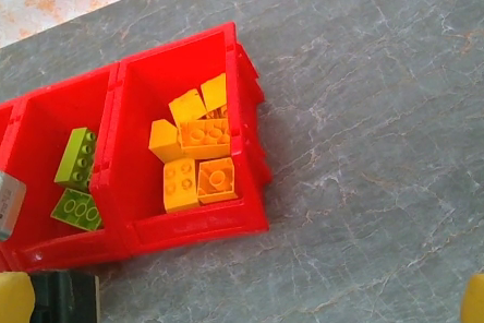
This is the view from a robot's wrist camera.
end effector tip to the lime green brick at pixel (74, 170) distance: 0.365 m
